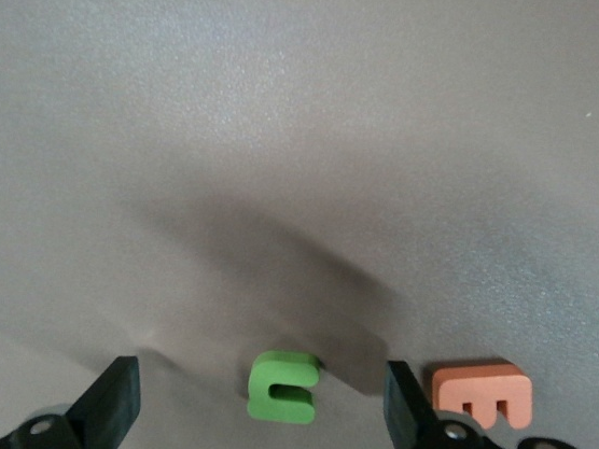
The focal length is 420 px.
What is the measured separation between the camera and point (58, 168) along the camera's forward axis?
0.461 ft

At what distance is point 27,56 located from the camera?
13.4cm

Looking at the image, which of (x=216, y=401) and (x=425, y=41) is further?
(x=216, y=401)

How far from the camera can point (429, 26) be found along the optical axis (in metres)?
0.131

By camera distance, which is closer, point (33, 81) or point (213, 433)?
point (33, 81)

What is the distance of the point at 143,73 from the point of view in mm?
135

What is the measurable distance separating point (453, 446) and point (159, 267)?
0.105m

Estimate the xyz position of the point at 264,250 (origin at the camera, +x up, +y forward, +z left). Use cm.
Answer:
(-0.9, 14.5, 1.2)

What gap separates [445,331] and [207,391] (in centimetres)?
9.0

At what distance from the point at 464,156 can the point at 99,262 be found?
131 millimetres

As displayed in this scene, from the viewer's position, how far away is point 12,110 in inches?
5.41

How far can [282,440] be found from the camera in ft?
0.517

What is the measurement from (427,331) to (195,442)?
97 millimetres

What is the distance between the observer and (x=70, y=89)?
13.6 cm

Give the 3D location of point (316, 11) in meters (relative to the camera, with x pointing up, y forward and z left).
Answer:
(0.067, 0.131, -0.005)

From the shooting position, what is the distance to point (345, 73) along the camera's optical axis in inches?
5.28

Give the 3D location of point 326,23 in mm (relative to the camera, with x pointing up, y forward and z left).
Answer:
(64, 132, -9)

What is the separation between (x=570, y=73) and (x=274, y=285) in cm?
11.8

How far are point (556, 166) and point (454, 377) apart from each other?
0.079 metres

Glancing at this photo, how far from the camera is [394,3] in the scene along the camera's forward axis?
0.427ft
